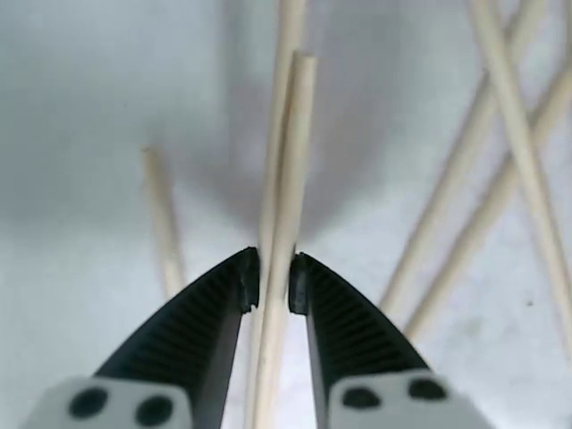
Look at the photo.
shallower of the spot at column 524, row 280 and the chopstick at pixel column 297, row 134	chopstick at pixel column 297, row 134
shallower of the spot at column 435, row 279 and the spot at column 198, row 127	spot at column 198, row 127
shallower of the spot at column 542, row 136 and the spot at column 441, row 333	spot at column 542, row 136
the spot at column 497, row 174 distance to camera (millimetres)	137
point-to-point distance the chopstick at pixel column 297, row 134–the spot at column 524, row 280 (millimetres)	102
camera-to-spot at column 138, row 184 distance (millimetres)	131
